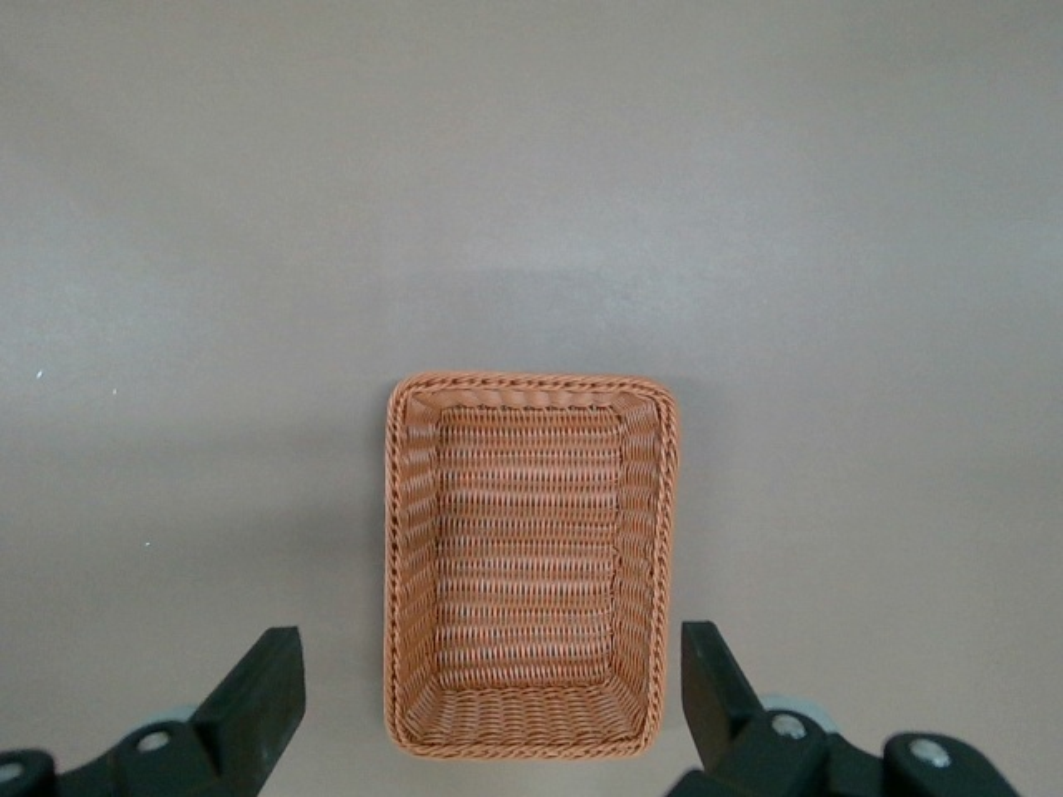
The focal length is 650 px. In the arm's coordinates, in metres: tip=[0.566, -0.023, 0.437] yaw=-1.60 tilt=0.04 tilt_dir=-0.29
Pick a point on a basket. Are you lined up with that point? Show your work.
Basket: pixel (533, 482)
Spot straight below the gripper: (514, 429)
Offset right in the picture ~ 0.016 m
Offset up in the picture ~ -0.050 m
Picture right, in the arm's axes = (cos(yaw), sin(yaw)) = (cos(-1.60), sin(-1.60)) = (-0.029, -1.000)
Picture up, in the arm's axes = (-sin(yaw), cos(yaw)) = (1.000, -0.029)
Move = offset right * picture right + offset up * picture up = 0.016 * (-0.029, -1.000) + (-0.050) * (1.000, -0.029) = (-0.050, -0.015) m
New position = tip + move = (0.566, -0.023) + (-0.050, -0.015) = (0.516, -0.038) m
Length of the move = sqrt((-0.050)**2 + (-0.015)**2) = 0.052 m
Lined up (within 0.02 m)? 0.052 >= 0.02, so no
